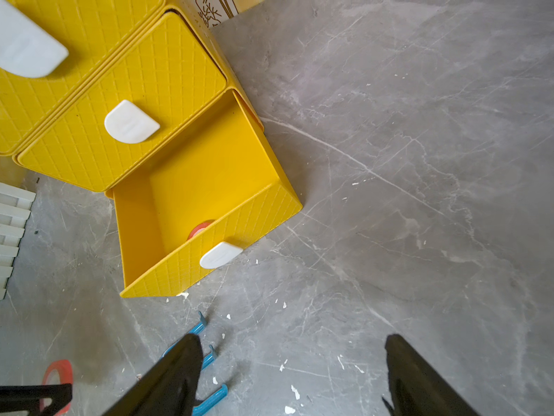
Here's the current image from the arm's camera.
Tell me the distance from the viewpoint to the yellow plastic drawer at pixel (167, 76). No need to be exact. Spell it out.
twenty-one centimetres
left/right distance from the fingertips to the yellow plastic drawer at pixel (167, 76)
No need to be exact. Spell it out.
left by eleven centimetres
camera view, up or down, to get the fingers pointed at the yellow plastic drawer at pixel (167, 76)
up
